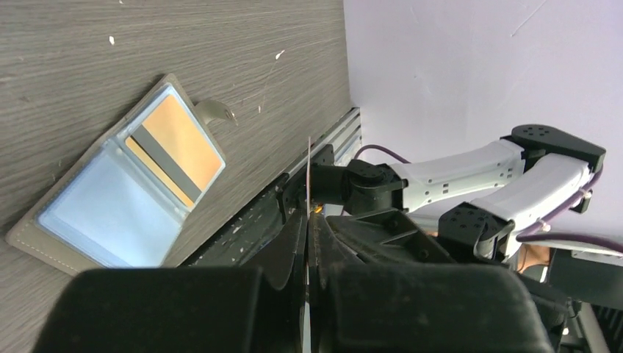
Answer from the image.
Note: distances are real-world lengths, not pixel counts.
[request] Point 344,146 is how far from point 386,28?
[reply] 255mm
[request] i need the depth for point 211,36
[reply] 306mm
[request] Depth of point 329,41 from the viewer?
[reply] 577mm
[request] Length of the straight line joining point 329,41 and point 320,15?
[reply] 53mm
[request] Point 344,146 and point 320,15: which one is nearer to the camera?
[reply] Point 320,15
